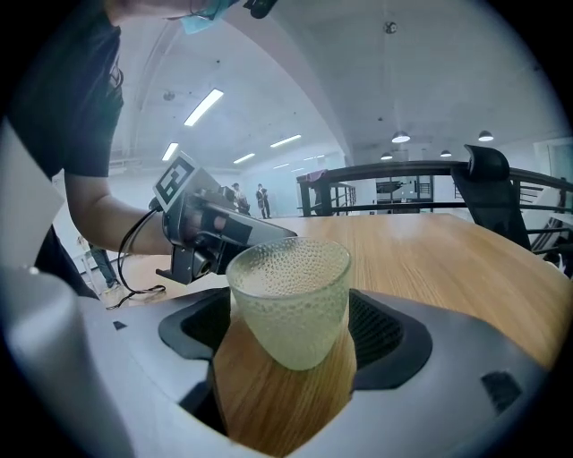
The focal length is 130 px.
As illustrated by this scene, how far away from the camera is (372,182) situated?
16.256 ft

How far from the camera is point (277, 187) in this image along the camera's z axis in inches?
221.34

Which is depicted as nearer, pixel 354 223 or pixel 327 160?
pixel 354 223

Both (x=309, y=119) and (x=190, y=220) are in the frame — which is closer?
(x=190, y=220)

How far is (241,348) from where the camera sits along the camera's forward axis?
110 mm

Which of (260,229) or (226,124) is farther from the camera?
(226,124)

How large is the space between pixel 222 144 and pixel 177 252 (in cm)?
547.7

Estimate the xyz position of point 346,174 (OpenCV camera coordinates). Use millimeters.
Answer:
(340, -292, 703)

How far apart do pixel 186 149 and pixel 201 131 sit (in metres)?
1.077

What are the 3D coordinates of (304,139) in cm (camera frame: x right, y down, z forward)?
(64.1, -312.9, 433.4)

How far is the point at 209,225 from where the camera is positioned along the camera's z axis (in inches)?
5.13

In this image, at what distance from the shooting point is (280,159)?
527.9 centimetres

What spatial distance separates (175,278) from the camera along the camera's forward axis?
0.428 feet

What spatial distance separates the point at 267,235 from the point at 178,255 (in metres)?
0.112

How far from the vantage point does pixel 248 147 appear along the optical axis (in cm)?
477.3

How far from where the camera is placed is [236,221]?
129mm

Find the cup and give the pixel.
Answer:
[289,301]

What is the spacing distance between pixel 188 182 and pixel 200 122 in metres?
4.514
